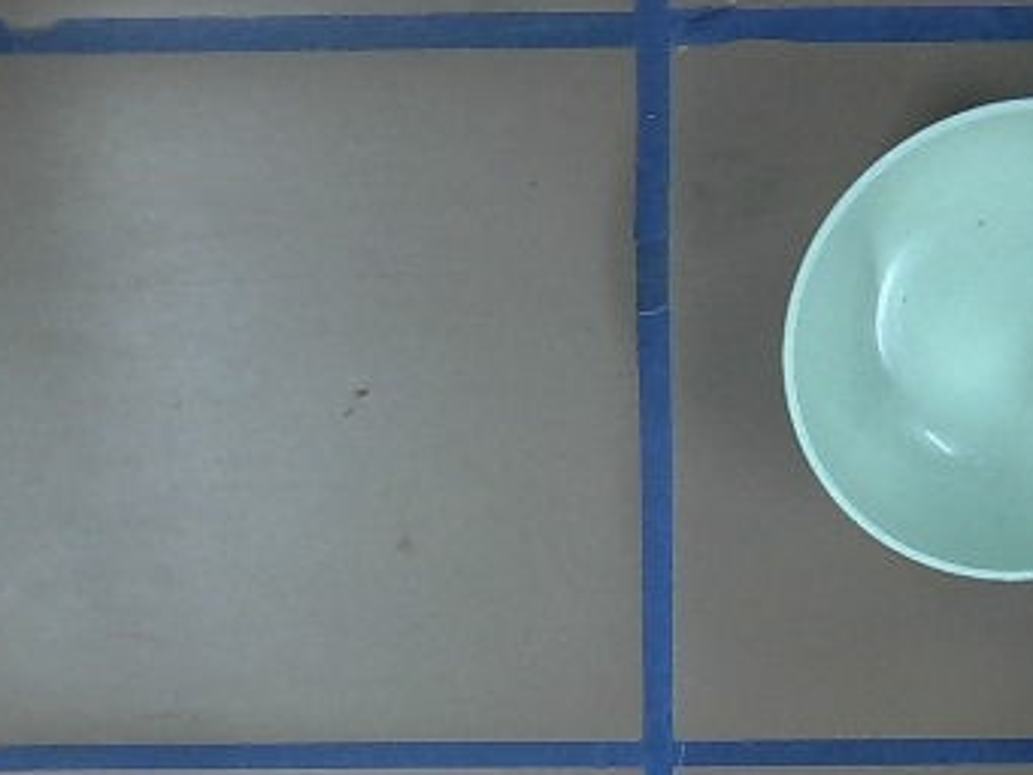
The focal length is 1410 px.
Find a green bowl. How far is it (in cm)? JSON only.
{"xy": [1028, 343], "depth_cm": 43.7}
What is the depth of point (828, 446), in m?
0.405
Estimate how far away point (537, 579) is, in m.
0.467
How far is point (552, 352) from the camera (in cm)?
44.3
